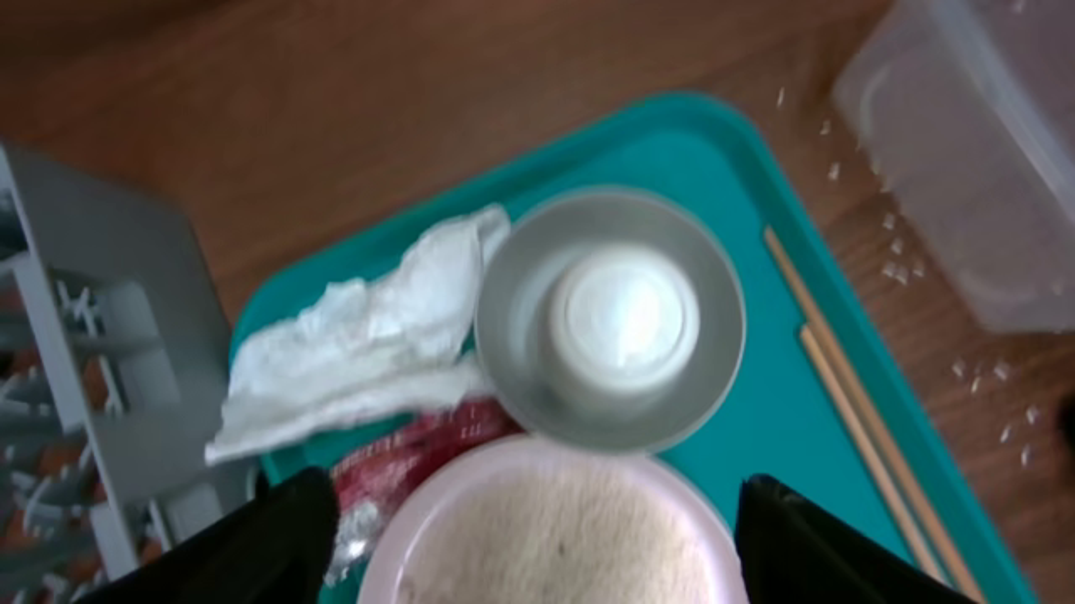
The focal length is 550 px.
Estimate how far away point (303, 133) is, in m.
0.318
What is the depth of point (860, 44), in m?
0.319
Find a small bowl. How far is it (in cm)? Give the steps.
Location: (573, 403)
Edge pixels: (481, 293), (743, 345)
Size in pixels = sqrt((743 - 481)**2 + (345 - 293)**2) = 267 px
Physical size ~ 11.9 cm
Depth = focal length * physical size / size in pixels = 550 * 11.9 / 267 = 24.5 cm
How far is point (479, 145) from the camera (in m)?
0.314
